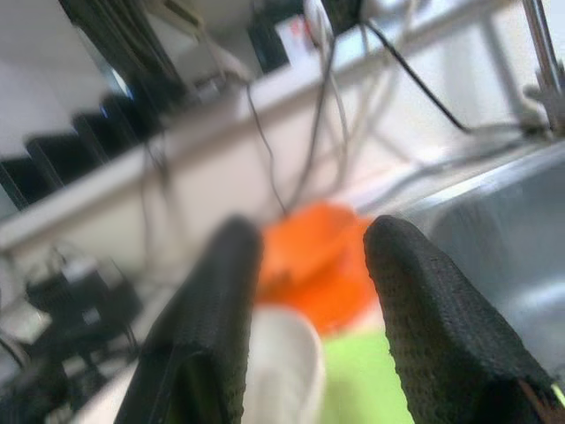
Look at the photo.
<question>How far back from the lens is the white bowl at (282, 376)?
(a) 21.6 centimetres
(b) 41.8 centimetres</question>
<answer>(a)</answer>
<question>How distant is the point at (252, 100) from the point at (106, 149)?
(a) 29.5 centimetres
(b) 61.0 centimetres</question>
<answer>(a)</answer>
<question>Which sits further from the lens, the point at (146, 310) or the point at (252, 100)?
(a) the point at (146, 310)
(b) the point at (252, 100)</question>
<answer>(a)</answer>
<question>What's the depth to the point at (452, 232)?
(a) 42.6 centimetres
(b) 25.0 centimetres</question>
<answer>(a)</answer>
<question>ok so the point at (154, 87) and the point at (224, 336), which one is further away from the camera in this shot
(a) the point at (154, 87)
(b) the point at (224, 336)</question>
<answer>(a)</answer>
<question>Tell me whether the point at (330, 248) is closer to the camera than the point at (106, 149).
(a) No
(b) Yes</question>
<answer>(b)</answer>
